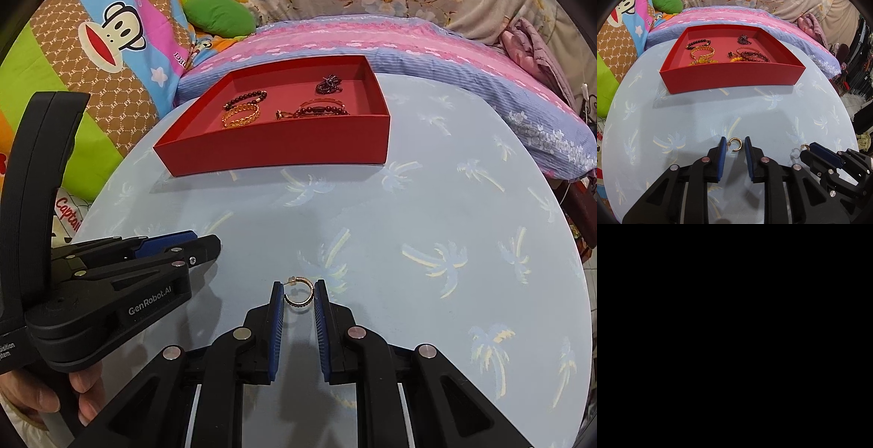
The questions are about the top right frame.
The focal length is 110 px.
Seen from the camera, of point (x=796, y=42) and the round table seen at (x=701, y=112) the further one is point (x=796, y=42).
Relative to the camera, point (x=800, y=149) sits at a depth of 12.9 centimetres.
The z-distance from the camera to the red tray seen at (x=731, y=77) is 15.1 centimetres.
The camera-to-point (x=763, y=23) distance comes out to 39.2 centimetres.
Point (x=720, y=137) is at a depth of 12.9 centimetres.
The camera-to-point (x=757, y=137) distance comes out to 13.4 centimetres.
